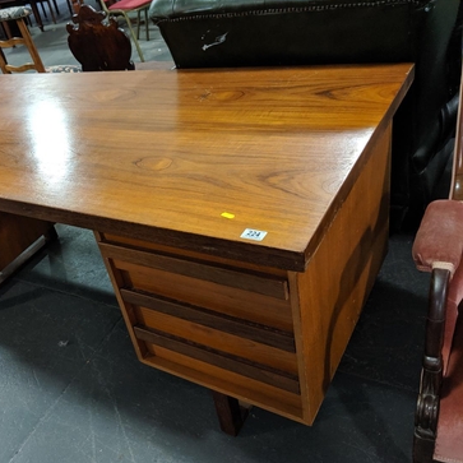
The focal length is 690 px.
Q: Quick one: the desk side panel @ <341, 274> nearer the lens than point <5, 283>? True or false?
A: true
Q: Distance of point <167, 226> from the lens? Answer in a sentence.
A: Its depth is about 1.50 metres.
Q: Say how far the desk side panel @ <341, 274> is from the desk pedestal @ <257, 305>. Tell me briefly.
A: Somewhere around 0.29 metres.
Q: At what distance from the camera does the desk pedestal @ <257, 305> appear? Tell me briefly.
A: Somewhere near 1.58 metres.
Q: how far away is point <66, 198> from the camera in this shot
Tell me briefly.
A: About 1.67 metres.
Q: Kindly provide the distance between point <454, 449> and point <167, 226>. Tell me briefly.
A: 0.76 metres or so.
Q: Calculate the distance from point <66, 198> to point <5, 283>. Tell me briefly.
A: About 1.20 metres.
